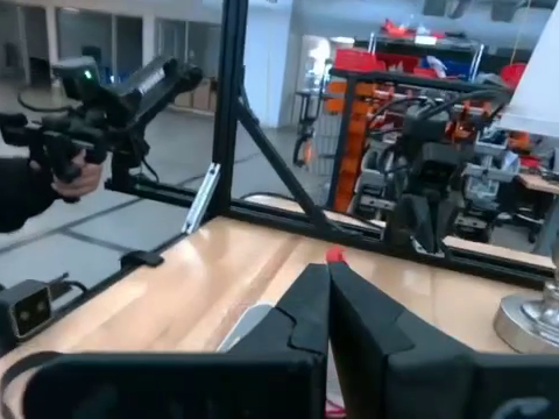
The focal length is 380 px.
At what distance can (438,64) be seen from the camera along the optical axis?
218.5 cm

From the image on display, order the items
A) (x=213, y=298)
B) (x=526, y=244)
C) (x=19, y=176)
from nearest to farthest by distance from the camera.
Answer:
(x=213, y=298) → (x=19, y=176) → (x=526, y=244)

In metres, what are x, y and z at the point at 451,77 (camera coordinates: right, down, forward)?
(0.910, -0.699, 1.966)

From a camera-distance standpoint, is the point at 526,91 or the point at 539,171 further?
the point at 539,171

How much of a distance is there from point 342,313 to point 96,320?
421 mm

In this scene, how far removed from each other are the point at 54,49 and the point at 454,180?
5.999 m

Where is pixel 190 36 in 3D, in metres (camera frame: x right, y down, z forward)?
(-1.155, -2.245, 4.910)

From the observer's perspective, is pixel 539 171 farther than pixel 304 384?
Yes

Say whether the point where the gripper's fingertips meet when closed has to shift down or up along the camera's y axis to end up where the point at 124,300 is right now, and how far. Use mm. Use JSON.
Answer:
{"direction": "down", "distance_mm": 93}

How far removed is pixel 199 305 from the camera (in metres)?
0.475

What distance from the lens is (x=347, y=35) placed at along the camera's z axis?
4.616 m

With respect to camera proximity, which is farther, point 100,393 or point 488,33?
point 488,33

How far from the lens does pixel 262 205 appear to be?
2.639 ft

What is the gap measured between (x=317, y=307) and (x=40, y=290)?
1.325 ft

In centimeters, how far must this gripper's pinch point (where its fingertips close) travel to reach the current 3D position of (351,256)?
56.6

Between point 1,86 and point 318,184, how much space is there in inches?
190.34

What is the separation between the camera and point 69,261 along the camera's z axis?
2076 mm

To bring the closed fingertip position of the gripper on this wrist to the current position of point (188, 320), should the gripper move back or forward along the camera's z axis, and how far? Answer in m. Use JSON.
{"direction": "forward", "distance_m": 0.334}

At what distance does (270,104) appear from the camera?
506.9cm

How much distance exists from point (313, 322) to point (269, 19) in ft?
17.306

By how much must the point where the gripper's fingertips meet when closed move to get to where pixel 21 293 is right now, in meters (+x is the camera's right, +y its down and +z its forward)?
(-0.266, 0.063, 0.262)

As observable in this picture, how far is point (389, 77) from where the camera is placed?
2.116 meters

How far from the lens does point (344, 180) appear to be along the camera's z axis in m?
2.609

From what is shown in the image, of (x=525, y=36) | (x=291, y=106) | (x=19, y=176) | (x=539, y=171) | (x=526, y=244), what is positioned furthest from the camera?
(x=291, y=106)

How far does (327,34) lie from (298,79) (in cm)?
65.4

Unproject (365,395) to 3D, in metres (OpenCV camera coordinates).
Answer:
(0.016, 0.034, 0.068)

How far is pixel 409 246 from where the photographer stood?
67.7 centimetres
